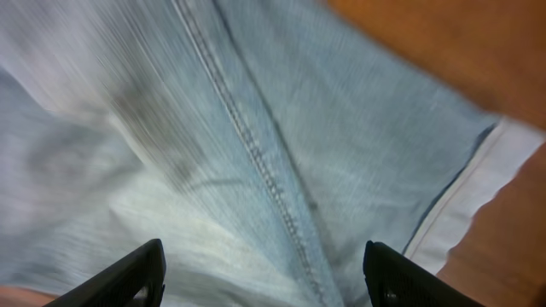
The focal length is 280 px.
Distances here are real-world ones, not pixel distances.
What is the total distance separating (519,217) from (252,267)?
0.218 meters

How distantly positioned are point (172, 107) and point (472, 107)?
21.5cm

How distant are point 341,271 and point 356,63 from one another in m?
0.159

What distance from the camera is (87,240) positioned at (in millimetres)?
201

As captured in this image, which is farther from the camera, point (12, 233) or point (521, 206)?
point (521, 206)

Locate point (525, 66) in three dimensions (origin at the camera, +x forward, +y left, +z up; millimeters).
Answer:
(199, -184, 63)

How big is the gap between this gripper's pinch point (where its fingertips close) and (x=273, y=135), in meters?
0.111

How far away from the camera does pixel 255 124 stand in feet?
0.634

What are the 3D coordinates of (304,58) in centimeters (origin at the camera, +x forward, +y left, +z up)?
(18.7, -2.3, 6.4)

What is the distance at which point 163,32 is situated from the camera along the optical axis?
178 millimetres

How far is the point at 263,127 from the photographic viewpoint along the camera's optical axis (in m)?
0.194

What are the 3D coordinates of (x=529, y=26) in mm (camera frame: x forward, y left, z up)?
(194, -182, 89)

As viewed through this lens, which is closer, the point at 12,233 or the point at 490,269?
the point at 12,233

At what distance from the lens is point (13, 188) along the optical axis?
0.190m

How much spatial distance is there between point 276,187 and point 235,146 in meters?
0.042

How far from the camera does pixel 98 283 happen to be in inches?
2.46

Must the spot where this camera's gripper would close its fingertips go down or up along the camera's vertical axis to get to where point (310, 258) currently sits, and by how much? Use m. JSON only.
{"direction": "down", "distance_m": 0.048}

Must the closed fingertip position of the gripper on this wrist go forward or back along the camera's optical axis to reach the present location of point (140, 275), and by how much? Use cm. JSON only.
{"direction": "back", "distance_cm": 1.9}

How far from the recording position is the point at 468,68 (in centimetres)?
19.6

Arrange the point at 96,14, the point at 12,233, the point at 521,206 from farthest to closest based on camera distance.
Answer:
the point at 521,206, the point at 12,233, the point at 96,14

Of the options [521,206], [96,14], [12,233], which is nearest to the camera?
[96,14]

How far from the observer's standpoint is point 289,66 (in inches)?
7.38

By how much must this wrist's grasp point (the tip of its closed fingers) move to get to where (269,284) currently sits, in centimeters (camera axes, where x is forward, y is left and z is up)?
(12.3, 0.1, -6.9)

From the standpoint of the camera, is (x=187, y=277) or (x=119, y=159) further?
(x=187, y=277)

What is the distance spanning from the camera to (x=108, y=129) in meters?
0.187

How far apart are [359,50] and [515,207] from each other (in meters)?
0.181

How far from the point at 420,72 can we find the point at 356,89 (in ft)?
0.156
